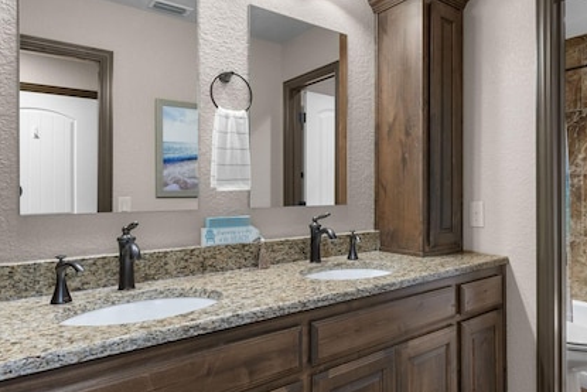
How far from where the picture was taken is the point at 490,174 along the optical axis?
2.01 meters

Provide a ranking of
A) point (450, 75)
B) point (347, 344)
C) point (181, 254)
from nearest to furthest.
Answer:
point (347, 344)
point (181, 254)
point (450, 75)

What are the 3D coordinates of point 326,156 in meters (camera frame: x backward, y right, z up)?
(-2.08, 0.16, 0.19)

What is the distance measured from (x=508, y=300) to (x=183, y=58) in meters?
1.76

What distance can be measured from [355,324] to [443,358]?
0.52m

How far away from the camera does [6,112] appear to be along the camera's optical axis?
4.68ft

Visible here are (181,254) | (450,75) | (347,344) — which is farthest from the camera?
(450,75)

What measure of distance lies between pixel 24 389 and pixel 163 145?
3.12 ft

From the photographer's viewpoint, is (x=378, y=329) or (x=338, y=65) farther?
(x=338, y=65)

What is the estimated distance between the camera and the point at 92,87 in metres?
1.56

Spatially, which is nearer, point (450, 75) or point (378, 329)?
point (378, 329)

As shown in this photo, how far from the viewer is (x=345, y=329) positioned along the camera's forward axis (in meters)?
1.35

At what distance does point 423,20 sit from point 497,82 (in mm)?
461

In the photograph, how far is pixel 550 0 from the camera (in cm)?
174

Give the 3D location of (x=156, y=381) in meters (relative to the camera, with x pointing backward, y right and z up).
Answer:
(-1.02, -0.30, -0.41)

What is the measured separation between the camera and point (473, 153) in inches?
82.2

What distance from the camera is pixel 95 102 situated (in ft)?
5.12

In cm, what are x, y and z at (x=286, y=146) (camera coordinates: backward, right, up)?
(-196, -2, 22)

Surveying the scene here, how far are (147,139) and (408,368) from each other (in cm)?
125

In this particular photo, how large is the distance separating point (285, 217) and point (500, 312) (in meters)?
1.08

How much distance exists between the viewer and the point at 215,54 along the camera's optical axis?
5.80 feet

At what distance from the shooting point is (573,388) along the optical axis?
6.97 ft

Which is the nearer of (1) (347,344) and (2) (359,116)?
(1) (347,344)
